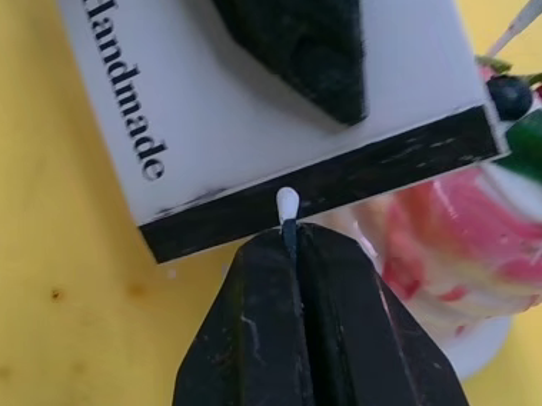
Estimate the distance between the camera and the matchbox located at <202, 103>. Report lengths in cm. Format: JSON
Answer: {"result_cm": 12.5}
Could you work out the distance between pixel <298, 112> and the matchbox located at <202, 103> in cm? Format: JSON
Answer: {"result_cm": 2.2}
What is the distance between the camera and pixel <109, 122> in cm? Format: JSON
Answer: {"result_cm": 13.3}
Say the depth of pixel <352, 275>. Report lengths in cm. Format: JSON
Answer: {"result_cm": 7.8}
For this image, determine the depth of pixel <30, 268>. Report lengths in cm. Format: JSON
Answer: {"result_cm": 15.1}
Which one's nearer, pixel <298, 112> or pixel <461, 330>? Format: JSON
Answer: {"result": "pixel <298, 112>"}
